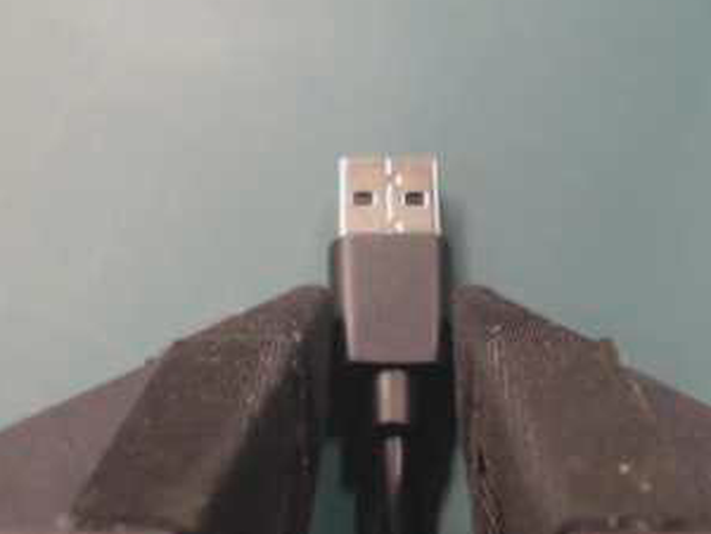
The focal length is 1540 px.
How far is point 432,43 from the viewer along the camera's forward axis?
176 mm

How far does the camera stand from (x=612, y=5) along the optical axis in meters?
0.176

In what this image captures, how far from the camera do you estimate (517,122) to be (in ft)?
0.556

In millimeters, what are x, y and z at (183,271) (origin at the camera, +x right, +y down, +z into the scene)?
(-18, 1, 163)

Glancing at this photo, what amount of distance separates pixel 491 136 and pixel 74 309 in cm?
4.8

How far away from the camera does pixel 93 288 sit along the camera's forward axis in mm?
163

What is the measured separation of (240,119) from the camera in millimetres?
173

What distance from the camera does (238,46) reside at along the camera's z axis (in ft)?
0.586

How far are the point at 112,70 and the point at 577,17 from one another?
0.053 m

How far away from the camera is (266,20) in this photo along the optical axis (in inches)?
7.10

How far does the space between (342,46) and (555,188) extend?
31 millimetres

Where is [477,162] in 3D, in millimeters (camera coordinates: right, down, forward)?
(13, -11, 167)

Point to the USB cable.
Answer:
(389, 293)

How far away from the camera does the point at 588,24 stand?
0.575 ft

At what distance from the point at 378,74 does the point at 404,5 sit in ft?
0.034
